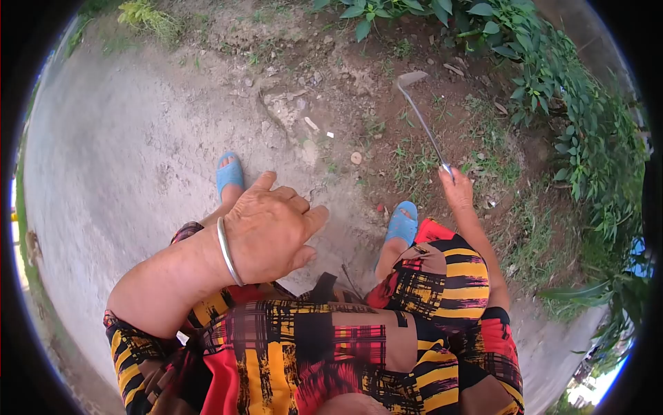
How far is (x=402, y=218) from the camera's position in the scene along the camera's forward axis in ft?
1.962

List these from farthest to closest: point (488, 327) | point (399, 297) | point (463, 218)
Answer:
point (463, 218) > point (399, 297) > point (488, 327)

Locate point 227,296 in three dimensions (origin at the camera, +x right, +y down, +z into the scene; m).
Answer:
(-0.142, 0.113, 0.234)

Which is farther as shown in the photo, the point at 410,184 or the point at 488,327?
the point at 410,184

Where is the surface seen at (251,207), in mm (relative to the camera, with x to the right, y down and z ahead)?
(-78, -2, 188)

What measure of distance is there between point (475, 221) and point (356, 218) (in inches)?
13.44

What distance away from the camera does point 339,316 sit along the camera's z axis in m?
0.213

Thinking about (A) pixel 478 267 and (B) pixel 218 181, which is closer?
(A) pixel 478 267

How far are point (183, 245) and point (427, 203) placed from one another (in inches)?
25.10

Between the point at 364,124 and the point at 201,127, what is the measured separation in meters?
0.528

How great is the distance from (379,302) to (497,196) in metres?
0.565

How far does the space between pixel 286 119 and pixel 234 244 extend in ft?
1.738

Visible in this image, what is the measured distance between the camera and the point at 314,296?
34.5 cm

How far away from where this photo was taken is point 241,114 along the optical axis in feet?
1.865

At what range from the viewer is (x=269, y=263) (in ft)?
0.582

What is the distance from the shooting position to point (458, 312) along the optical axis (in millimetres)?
199

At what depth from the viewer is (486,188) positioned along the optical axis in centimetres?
55.5

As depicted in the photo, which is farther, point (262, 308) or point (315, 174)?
point (315, 174)

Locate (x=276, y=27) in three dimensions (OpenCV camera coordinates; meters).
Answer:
(-0.178, -0.544, 0.444)

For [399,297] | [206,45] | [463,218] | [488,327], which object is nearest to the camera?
[488,327]

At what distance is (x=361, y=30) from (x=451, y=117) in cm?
35.4

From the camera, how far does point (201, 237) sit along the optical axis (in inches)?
6.12

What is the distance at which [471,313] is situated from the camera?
0.196 m
